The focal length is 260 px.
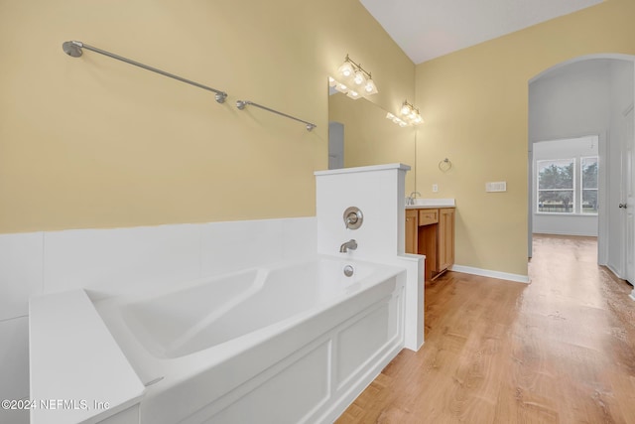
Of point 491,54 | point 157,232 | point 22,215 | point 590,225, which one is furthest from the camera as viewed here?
point 590,225

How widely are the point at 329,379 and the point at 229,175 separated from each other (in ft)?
3.74

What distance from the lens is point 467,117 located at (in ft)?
10.7

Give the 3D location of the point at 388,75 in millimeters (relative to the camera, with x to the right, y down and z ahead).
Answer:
(825, -1580, 3020)

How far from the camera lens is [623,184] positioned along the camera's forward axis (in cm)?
300

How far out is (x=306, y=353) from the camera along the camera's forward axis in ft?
2.97

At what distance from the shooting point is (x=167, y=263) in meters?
1.24

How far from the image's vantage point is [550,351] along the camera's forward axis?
1.54 meters

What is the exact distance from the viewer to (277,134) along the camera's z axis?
176cm

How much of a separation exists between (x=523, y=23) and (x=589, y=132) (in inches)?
81.5

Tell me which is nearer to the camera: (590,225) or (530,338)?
(530,338)

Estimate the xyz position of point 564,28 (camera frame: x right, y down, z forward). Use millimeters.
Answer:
(2529, -1883, 2664)

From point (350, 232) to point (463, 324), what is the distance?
1.07m

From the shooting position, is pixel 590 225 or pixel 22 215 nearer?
pixel 22 215

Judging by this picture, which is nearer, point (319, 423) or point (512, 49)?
point (319, 423)

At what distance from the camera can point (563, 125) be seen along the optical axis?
12.9 ft

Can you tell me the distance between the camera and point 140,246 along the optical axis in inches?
46.0

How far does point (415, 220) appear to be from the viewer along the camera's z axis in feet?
8.05

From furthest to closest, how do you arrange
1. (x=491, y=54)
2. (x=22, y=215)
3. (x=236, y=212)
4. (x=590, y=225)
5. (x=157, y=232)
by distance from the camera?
(x=590, y=225) > (x=491, y=54) > (x=236, y=212) > (x=157, y=232) > (x=22, y=215)

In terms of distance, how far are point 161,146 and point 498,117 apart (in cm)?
347

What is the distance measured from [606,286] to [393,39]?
11.6 feet

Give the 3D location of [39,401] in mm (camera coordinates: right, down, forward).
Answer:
(-449, 306, 419)

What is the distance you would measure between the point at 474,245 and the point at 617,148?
216 cm
